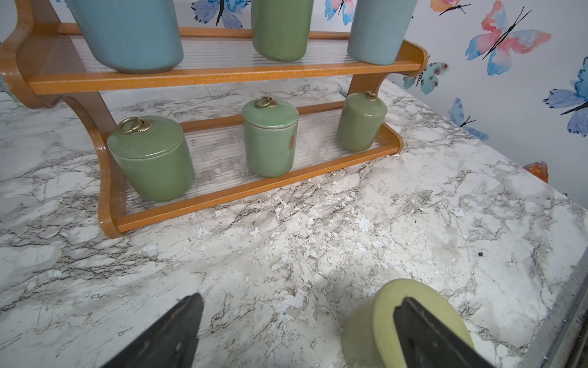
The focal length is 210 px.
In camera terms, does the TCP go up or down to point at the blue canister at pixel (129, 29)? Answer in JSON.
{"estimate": "up"}

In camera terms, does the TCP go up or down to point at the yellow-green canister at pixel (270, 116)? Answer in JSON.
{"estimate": "up"}

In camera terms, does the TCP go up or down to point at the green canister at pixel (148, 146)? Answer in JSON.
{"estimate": "up"}

